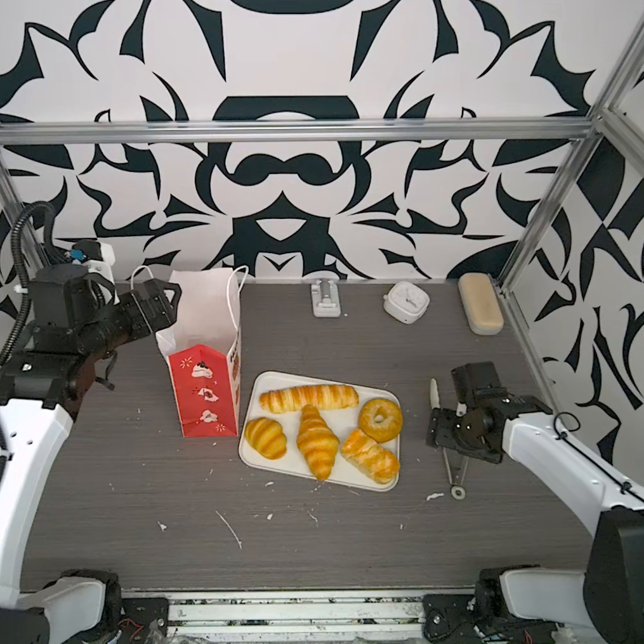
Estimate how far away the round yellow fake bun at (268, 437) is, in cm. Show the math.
Endpoints: (251, 420), (285, 454)
Actual span ≈ 9.0 cm
Apparent span = √((285 − 251)² + (454 − 420)²) = 48 px
Focal length ≈ 480 px
Depth = focal length × actual span / apparent span = 480 × 9.0 / 48 = 90.0 cm
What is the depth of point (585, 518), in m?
0.492
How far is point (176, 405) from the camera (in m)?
0.869
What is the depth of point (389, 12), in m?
0.808
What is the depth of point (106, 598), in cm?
66.1
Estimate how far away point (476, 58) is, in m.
0.864
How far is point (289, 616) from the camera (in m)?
0.763
